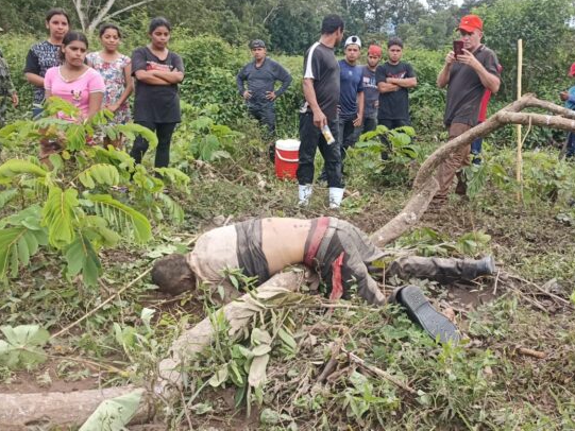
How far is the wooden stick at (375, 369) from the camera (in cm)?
232.8
